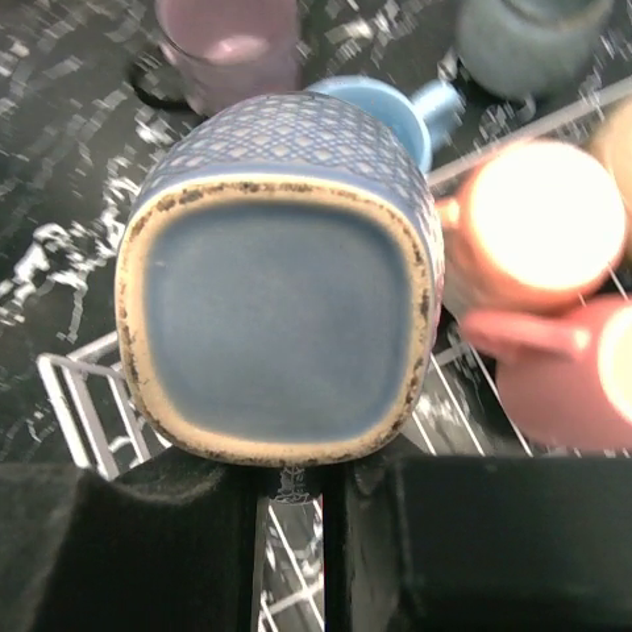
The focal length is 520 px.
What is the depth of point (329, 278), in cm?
7.4
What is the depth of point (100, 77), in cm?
41.1
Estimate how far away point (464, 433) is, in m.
0.361
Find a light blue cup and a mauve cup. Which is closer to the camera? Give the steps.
Light blue cup: at (281, 262), depth ≈ 7.3 cm
Mauve cup: at (221, 29), depth ≈ 38.1 cm
Compare the depths: 7.3 < 38.1
Answer: light blue cup
